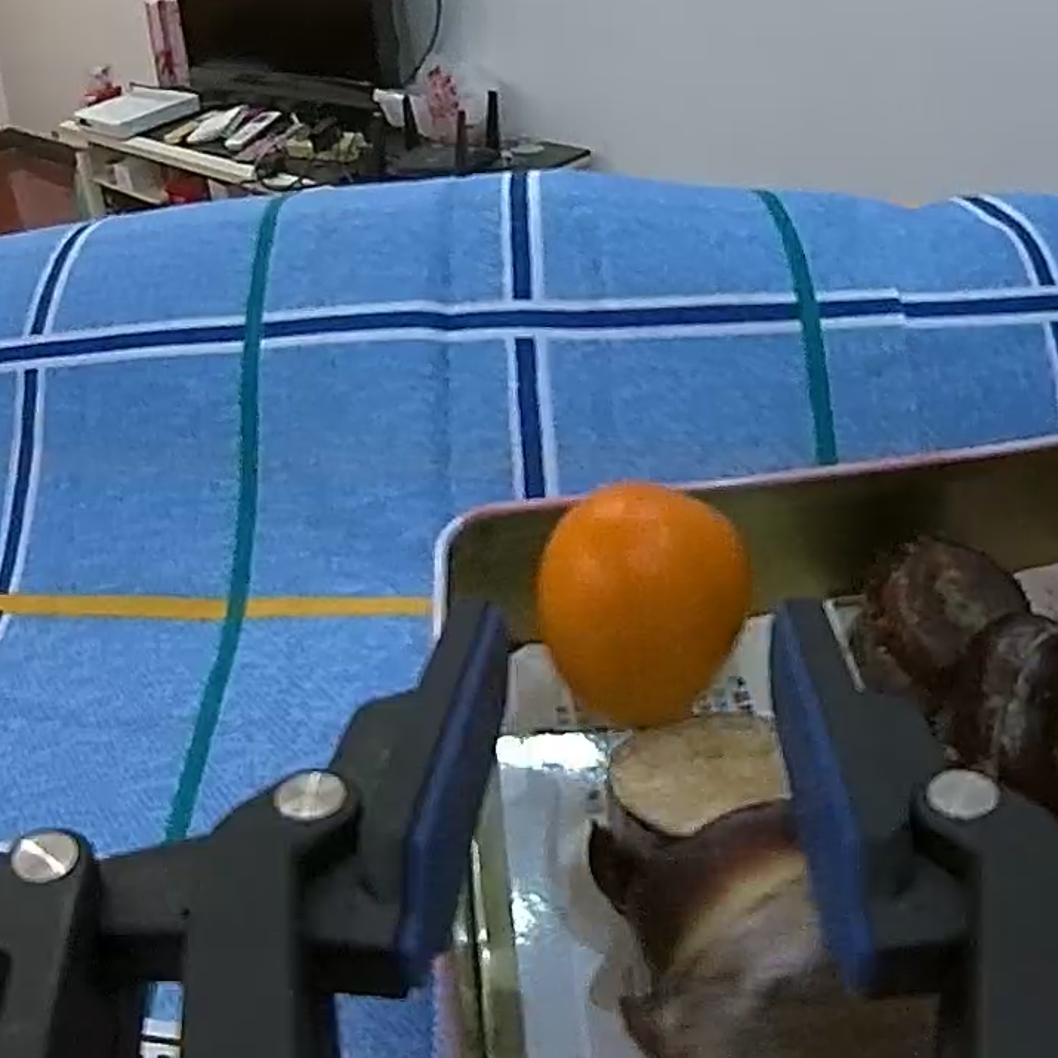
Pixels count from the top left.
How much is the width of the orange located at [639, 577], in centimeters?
3.2 cm
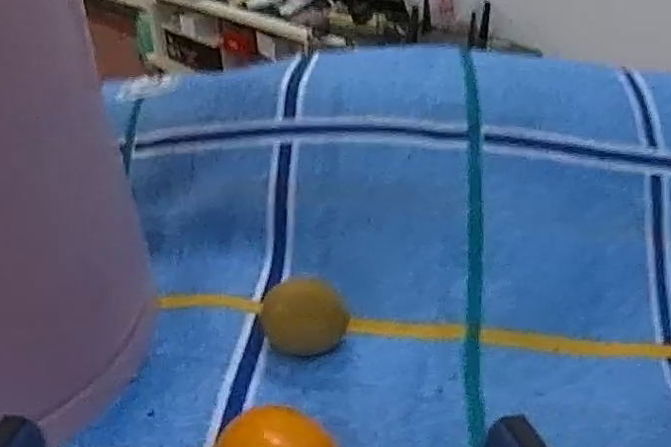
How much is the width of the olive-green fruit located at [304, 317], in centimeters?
2.8 cm
